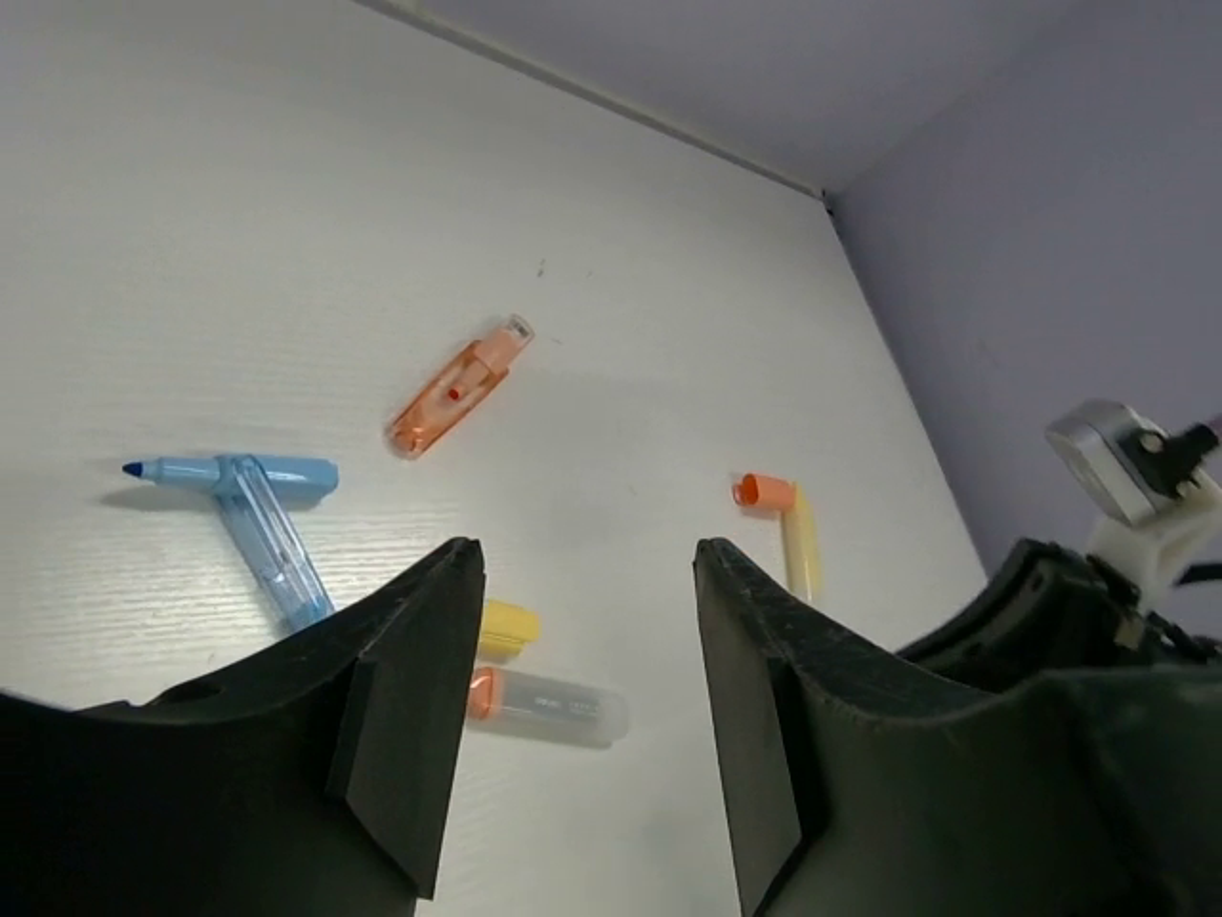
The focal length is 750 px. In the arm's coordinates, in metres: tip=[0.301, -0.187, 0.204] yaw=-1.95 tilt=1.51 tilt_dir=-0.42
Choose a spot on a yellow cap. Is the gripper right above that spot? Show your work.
Yellow cap: at (506, 629)
Spot straight below the gripper: (289, 747)
Offset right in the image ≈ 0.078 m
Offset up in the image ≈ 0.061 m
Image right, in the arm's axes = (cos(yaw), sin(yaw)) = (cos(-1.95), sin(-1.95)) = (-0.370, -0.929)
Image up, in the arm's axes = (-sin(yaw), cos(yaw)) = (0.929, -0.370)
Move = offset right · image right + offset up · image up = 0.078 · (-0.370, -0.929) + 0.061 · (0.929, -0.370) = (0.028, -0.095) m
Goal = tip + move = (0.301, -0.187) + (0.028, -0.095) = (0.329, -0.282) m
Length of the move = √(0.028² + (-0.095)²) = 0.099 m
Lined up (within 0.02 m)? 0.099 ≥ 0.02, so no
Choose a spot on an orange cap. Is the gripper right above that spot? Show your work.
Orange cap: at (760, 491)
Spot straight below the gripper: (289, 747)
Offset right in the image ≈ 0.259 m
Offset up in the image ≈ 0.203 m
Image right, in the arm's axes = (cos(yaw), sin(yaw)) = (cos(-1.95), sin(-1.95)) = (-0.370, -0.929)
Image up, in the arm's axes = (-sin(yaw), cos(yaw)) = (0.929, -0.370)
Move = offset right · image right + offset up · image up = 0.259 · (-0.370, -0.929) + 0.203 · (0.929, -0.370) = (0.093, -0.316) m
Goal = tip + move = (0.301, -0.187) + (0.093, -0.316) = (0.394, -0.503) m
Length of the move = √(0.093² + (-0.316)²) = 0.329 m
Lined up (within 0.02 m)? 0.329 ≥ 0.02, so no
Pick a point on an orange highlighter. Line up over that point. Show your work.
Orange highlighter: at (478, 371)
Spot straight below the gripper: (289, 747)
Offset right in the image ≈ 0.046 m
Offset up in the image ≈ 0.199 m
Image right, in the arm's axes = (cos(yaw), sin(yaw)) = (cos(-1.95), sin(-1.95)) = (-0.370, -0.929)
Image up, in the arm's axes = (-sin(yaw), cos(yaw)) = (0.929, -0.370)
Move = offset right · image right + offset up · image up = 0.046 · (-0.370, -0.929) + 0.199 · (0.929, -0.370) = (0.168, -0.116) m
Goal = tip + move = (0.301, -0.187) + (0.168, -0.116) = (0.469, -0.303) m
Length of the move = √(0.168² + (-0.116)²) = 0.204 m
Lined up before the move (within 0.02 m)? 0.204 ≥ 0.02, so no
